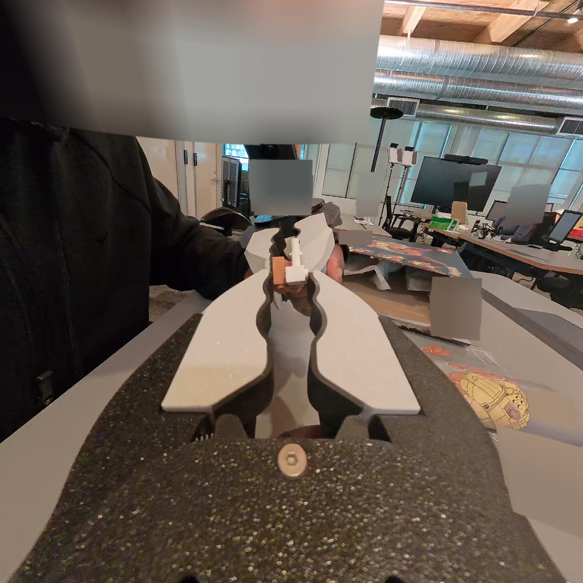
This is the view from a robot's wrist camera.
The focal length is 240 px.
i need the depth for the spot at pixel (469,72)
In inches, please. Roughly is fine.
144 in
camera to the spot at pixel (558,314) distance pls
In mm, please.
500 mm
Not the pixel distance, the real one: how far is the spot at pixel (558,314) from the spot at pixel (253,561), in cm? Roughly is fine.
72 cm
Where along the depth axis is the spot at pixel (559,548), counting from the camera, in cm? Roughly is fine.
15 cm
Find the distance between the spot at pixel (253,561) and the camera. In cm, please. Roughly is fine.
4 cm
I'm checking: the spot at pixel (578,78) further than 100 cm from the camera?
yes
